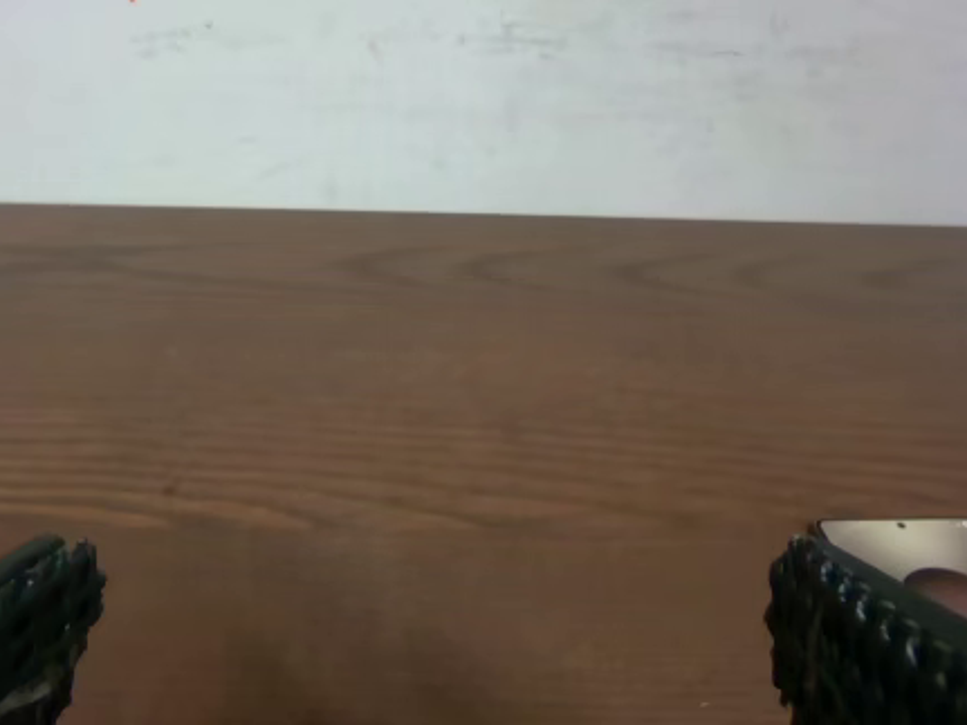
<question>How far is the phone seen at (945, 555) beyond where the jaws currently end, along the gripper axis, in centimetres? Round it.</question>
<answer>16 centimetres.</answer>
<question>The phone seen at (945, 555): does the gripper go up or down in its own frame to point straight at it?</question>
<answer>Down.</answer>
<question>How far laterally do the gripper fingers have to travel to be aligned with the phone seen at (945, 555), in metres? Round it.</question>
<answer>Right by 0.22 metres.</answer>
